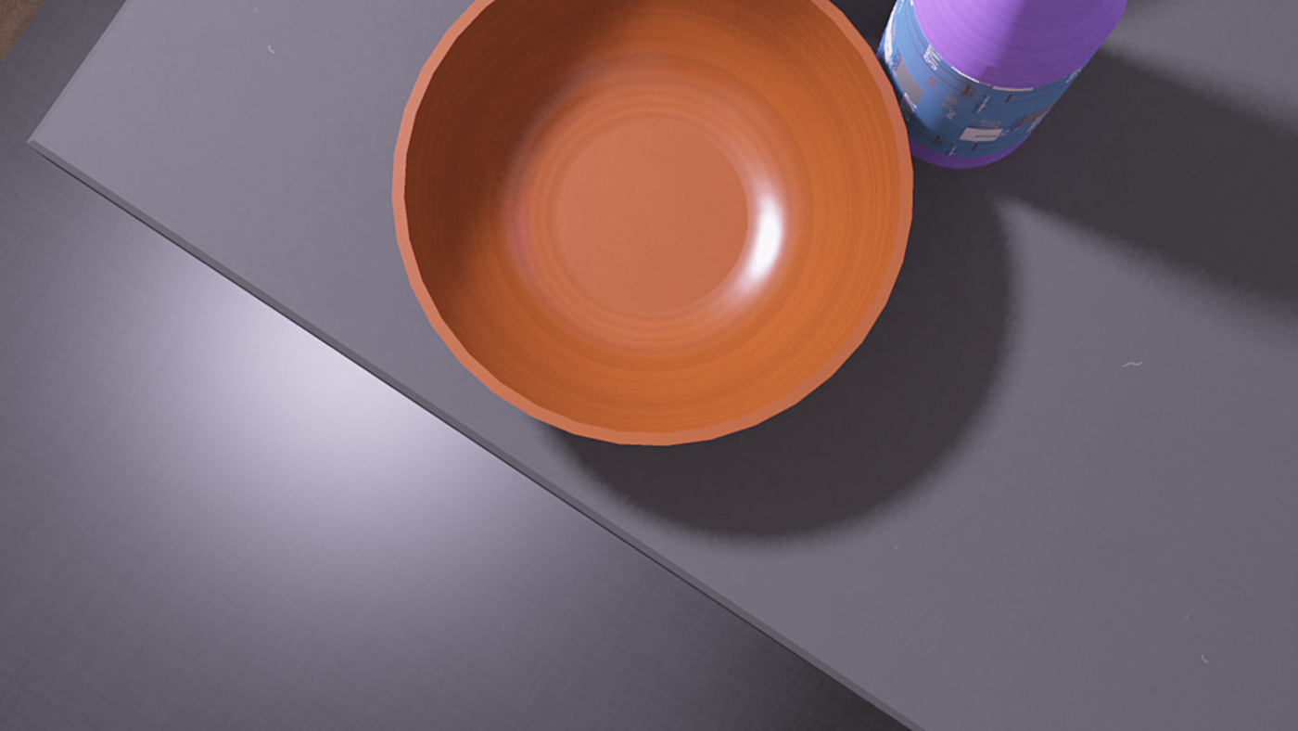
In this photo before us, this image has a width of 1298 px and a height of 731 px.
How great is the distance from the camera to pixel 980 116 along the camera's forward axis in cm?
53.0

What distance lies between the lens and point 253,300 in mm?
1339

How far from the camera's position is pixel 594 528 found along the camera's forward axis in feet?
4.34

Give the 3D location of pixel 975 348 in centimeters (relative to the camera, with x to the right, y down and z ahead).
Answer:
(8.9, -0.5, 58.6)

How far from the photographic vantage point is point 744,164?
1.925 ft

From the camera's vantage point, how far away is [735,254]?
1.917 feet

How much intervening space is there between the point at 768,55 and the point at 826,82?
19mm

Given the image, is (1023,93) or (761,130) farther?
(761,130)

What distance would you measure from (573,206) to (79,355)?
82.0 centimetres

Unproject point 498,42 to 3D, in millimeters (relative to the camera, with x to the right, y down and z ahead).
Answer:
(-39, -84, 562)

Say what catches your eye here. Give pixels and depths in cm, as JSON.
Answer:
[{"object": "bowl", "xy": [652, 207], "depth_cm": 58.6}]

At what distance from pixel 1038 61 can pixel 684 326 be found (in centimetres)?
13.8

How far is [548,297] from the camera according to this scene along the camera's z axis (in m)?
0.58

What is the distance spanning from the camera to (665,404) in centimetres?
55.9

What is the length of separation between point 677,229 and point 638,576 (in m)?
0.75

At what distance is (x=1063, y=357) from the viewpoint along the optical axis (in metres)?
0.58

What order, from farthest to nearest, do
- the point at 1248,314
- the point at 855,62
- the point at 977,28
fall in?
the point at 1248,314, the point at 855,62, the point at 977,28

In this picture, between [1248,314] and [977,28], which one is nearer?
[977,28]
